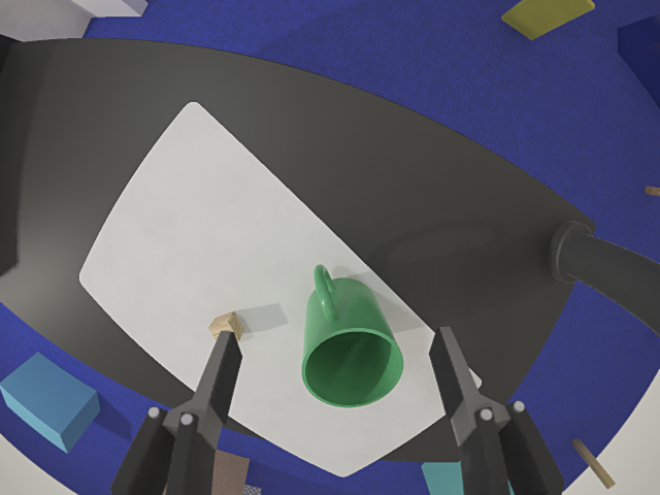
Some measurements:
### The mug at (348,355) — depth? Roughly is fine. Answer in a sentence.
The camera is 31 centimetres from the mug at (348,355).

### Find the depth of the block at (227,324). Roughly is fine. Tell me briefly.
About 30 centimetres from the camera.

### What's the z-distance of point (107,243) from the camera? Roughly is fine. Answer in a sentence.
Its depth is about 30 centimetres.

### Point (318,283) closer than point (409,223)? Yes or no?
Yes

